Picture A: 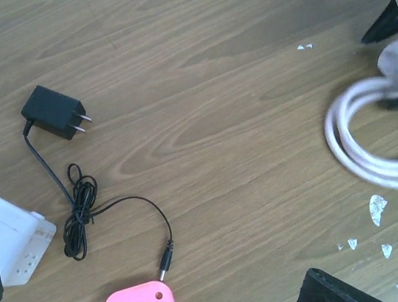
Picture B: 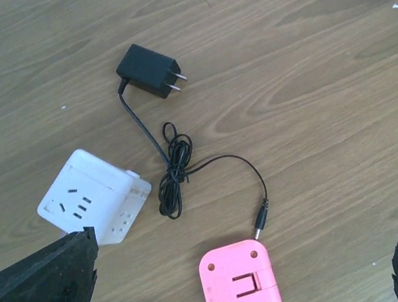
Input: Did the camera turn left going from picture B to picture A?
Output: no
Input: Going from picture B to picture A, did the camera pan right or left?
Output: right
